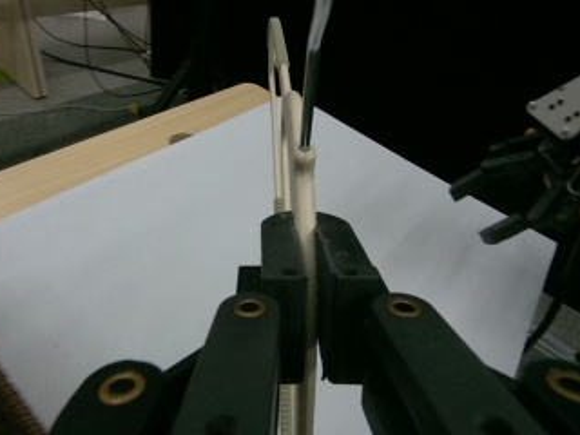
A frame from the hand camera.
What depth would a depth sensor at the camera report for the spot at pixel (46, 180), in centimetres? Leave out the unit.
Answer: 48.1
Based on this photo, what's the distance between the spot at pixel (160, 173) and the spot at pixel (46, 180), in centimetres? Leave out the unit.
Answer: 14.2
Depth to the spot at pixel (560, 222), please. [centimetres] Leave out the unit.
Answer: 37.0
Checking: how far is the spot at pixel (560, 222) from the spot at pixel (42, 319), in centimetres? Leave out the unit.
Answer: 47.7
If I drew a straight line from the spot at pixel (127, 341) to the spot at pixel (26, 42), how long would it be, in centimetres? Leave out the unit.
Answer: 165.8
In terms of depth, which comes first from the camera: the spot at pixel (26, 42) or the spot at pixel (127, 341)?
Answer: spot at pixel (127, 341)
Where along the depth axis is the spot at pixel (42, 319), counting from the camera, in centimetres? Leave out the unit.
Answer: 33.8
how far away is the spot at pixel (160, 173) from the camera in this shot
[centimetres] Leave out the unit.
Answer: 50.6
